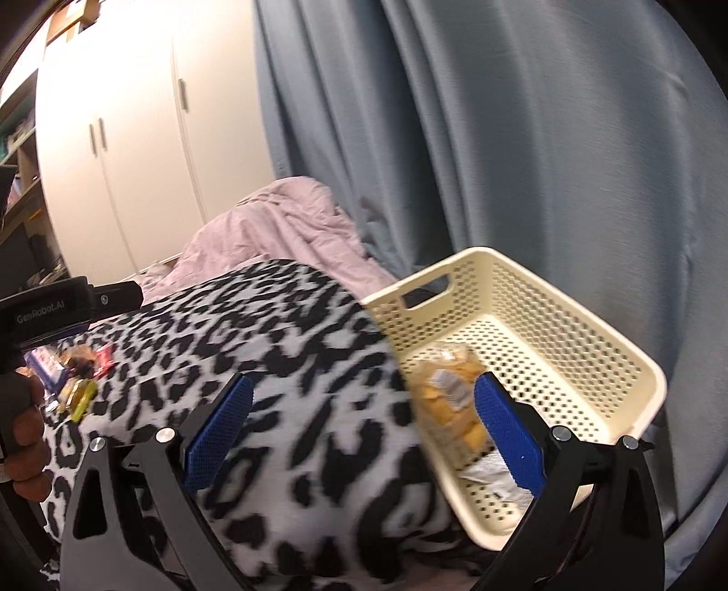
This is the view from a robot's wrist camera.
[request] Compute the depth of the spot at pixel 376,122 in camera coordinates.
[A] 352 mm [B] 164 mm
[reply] [A]
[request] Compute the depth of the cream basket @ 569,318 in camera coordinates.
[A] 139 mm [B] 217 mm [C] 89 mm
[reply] [B]
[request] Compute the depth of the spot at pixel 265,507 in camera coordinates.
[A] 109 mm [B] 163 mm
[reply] [A]
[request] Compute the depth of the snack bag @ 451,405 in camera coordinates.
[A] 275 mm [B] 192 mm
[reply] [B]
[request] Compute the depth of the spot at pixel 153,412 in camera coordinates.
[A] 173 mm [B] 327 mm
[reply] [A]
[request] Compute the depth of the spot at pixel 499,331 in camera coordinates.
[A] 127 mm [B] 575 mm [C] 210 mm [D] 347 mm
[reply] [D]
